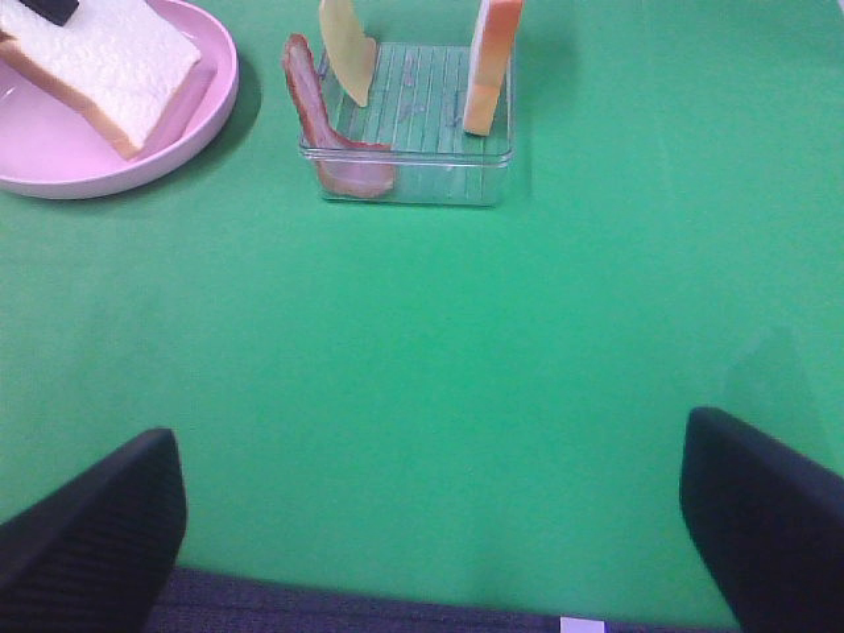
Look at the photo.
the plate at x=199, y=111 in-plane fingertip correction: 15.5 cm to the left, 2.3 cm up
